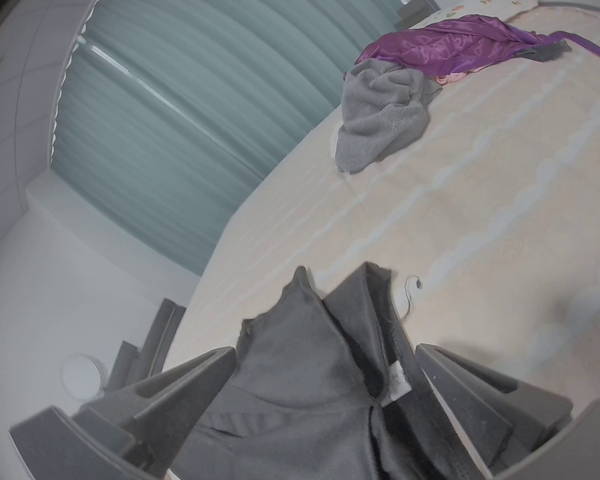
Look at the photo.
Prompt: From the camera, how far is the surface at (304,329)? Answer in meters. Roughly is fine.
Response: The distance from the camera to the surface at (304,329) is 0.18 meters.

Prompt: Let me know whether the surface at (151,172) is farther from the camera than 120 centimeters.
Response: Yes.

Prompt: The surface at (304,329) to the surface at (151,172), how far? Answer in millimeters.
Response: The real-world distance between the surface at (304,329) and the surface at (151,172) is approximately 2066 millimeters.

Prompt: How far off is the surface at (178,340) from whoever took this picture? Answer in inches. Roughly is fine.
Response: The camera sees the surface at (178,340) at a depth of 28 inches.

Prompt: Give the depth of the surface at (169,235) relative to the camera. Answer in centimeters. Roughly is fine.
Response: From the lens, the surface at (169,235) is about 201 centimeters away.

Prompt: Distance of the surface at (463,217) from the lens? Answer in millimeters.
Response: Along the camera's viewing axis, the surface at (463,217) is 119 millimeters out.

